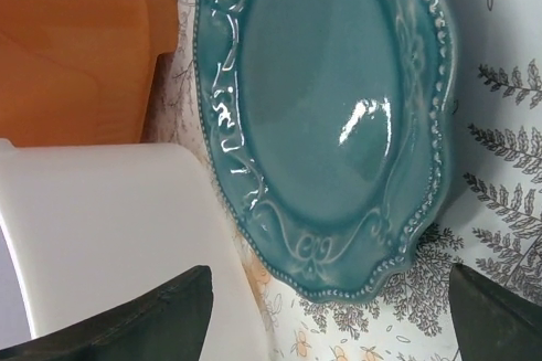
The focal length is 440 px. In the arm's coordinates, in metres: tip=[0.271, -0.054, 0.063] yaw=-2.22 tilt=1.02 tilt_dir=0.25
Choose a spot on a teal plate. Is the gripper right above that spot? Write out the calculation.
Teal plate: at (326, 48)
Going straight down, the gripper lands at: (392, 252)
Gap right in the picture ≈ -0.059 m
Gap up in the picture ≈ 0.077 m
Picture right, in the arm's axes = (cos(yaw), sin(yaw)) = (cos(-2.22), sin(-2.22)) = (-0.605, -0.797)
Picture up, in the arm's axes = (-sin(yaw), cos(yaw)) = (0.797, -0.605)
Move = gap right * picture right + gap up * picture up = -0.059 * (-0.605, -0.797) + 0.077 * (0.797, -0.605) = (0.097, 0.000) m
Goal = tip + move = (0.271, -0.054) + (0.097, 0.000) = (0.368, -0.054) m
Distance to move = sqrt(0.097^2 + 0.000^2) = 0.097 m
Lined up (within 0.02 m)? 0.097 >= 0.02, so no
